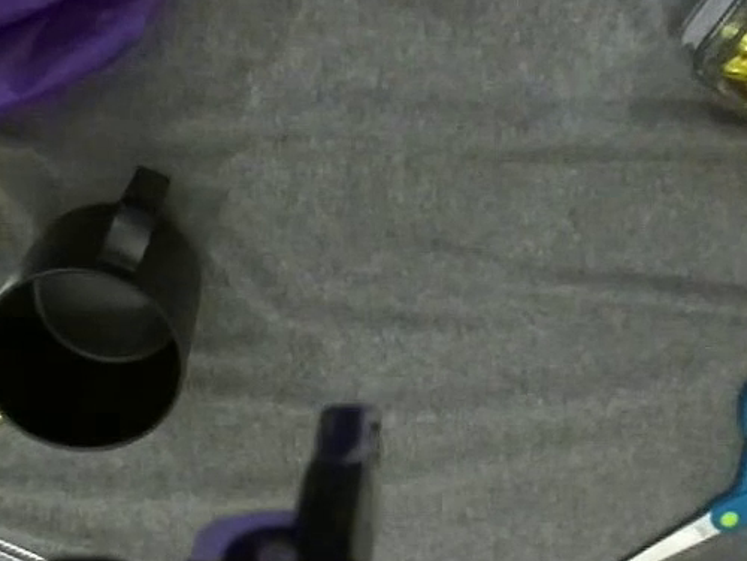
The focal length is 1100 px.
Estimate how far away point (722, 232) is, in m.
0.563
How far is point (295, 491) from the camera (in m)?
0.601
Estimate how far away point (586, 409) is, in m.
0.599
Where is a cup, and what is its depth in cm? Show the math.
Position in the image: (82, 346)
Endpoints: (28, 435), (171, 224)
Apparent size = √((171 - 28)² + (435 - 224)²) = 255 px
Real size ≈ 10.9 cm
Distance = focal length × real size / apparent size = 1100 × 10.9 / 255 = 47.0 cm
